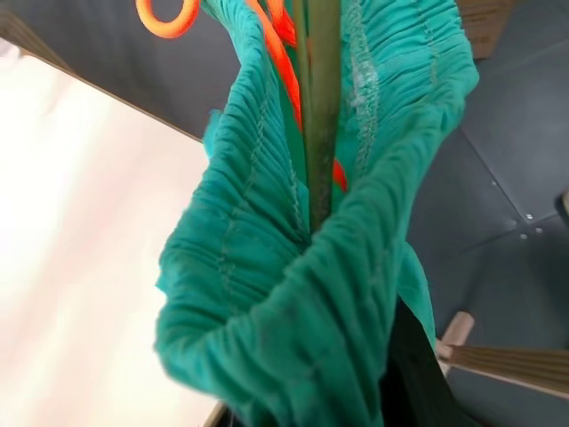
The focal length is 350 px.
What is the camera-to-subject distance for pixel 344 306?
0.07m

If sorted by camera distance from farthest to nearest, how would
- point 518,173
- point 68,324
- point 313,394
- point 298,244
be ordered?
point 518,173
point 68,324
point 298,244
point 313,394

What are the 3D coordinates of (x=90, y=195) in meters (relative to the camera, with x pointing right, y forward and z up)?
(-0.170, 0.313, 0.016)

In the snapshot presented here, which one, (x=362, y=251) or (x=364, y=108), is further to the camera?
(x=364, y=108)

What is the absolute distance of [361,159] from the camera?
97 millimetres

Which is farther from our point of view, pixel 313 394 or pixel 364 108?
pixel 364 108

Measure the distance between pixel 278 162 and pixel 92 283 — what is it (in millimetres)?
253

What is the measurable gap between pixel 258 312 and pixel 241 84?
59 millimetres

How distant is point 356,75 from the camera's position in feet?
0.35

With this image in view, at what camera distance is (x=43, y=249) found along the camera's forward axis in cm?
30.3

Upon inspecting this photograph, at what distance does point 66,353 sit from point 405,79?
0.30 m

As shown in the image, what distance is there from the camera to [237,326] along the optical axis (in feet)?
0.22

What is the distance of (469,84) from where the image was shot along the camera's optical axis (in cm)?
9.1

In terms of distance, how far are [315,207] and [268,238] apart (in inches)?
0.69

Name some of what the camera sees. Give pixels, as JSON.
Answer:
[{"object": "wire hanger", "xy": [320, 107]}, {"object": "orange cord", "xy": [167, 29]}]

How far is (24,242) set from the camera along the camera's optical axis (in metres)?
0.31

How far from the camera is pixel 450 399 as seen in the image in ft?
0.20

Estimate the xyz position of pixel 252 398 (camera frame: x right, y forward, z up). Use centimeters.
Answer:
(-0.5, 6.1, -3.2)
